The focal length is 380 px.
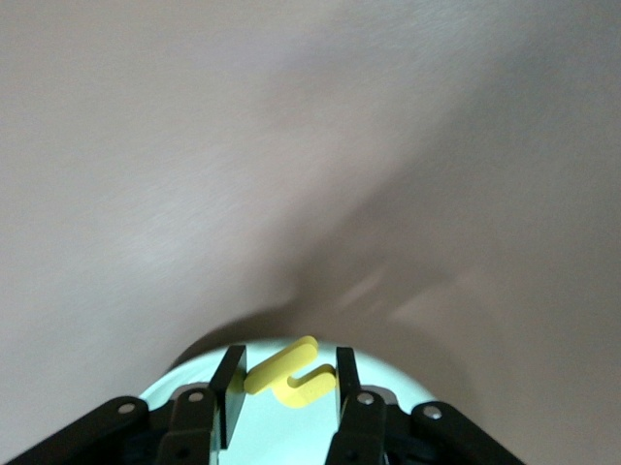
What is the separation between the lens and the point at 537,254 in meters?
0.191

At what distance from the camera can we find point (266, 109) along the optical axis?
176 millimetres

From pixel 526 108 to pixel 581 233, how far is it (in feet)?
0.230

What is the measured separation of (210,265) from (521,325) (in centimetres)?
16.9

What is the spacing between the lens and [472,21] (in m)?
0.166

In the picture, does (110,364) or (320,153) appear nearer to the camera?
(320,153)

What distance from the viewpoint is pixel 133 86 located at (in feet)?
0.570

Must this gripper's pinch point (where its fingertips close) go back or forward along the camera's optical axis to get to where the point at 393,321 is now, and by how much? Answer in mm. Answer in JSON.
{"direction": "forward", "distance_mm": 37}

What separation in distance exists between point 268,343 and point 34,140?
151 millimetres

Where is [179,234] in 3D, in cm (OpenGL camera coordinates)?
(-6.8, 0.1, -19.1)

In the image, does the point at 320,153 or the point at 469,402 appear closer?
the point at 320,153

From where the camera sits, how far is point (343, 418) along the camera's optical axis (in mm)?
105

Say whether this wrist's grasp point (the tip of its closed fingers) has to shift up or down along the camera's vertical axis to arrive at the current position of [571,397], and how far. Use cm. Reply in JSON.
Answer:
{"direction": "down", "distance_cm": 2.9}

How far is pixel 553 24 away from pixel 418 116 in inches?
2.74

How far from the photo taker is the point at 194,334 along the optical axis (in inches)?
8.05

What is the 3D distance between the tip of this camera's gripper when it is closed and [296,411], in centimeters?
5.8

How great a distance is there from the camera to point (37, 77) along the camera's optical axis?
0.173 meters

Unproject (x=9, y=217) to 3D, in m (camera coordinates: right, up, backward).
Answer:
(-0.155, 0.010, -0.190)

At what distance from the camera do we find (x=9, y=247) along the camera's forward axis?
0.194 meters

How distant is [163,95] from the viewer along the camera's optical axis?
17.5 centimetres

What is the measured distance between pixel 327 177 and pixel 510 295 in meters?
0.115

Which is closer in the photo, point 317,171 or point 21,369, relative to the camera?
point 317,171

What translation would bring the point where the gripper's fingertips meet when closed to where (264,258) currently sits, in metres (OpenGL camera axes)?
(-0.015, 0.051, -0.029)

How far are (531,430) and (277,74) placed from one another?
0.240m

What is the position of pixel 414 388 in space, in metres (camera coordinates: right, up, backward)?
(0.050, -0.075, -0.184)
